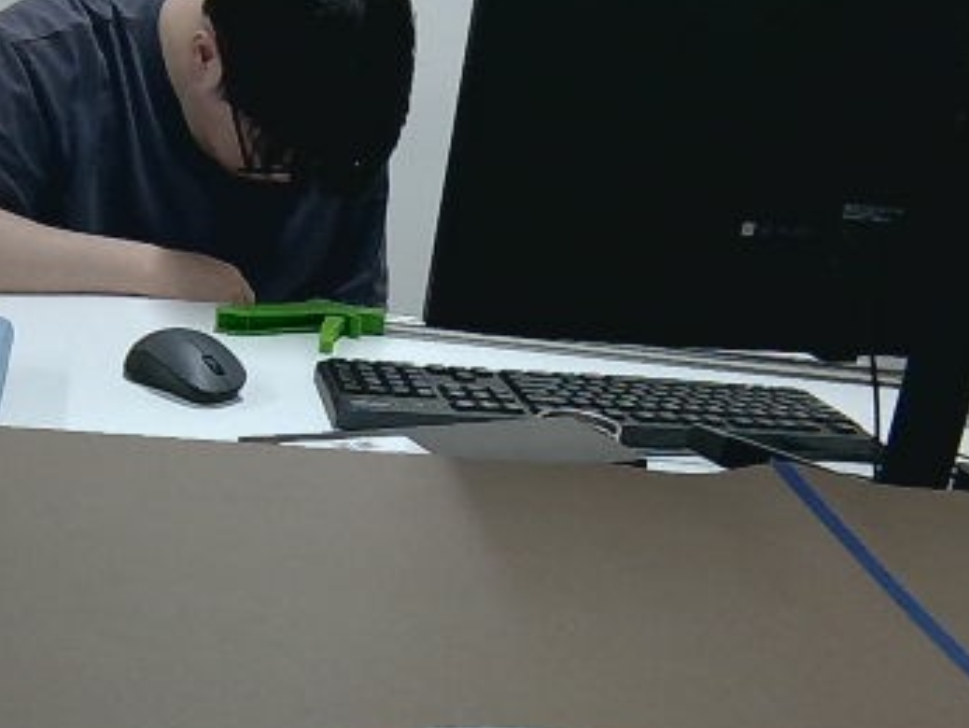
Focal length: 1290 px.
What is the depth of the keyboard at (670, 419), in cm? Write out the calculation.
Real span ≈ 43.0 cm
Edge pixels: (324, 397), (866, 433)
Span in the image = √((866 - 324)² + (433 - 397)²) = 543 px
Distance = focal length × real span / span in the image = 1290 × 43.0 / 543 = 102.2 cm
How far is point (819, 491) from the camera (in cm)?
61.5
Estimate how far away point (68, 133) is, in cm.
122.2
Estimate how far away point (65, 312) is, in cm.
114.6
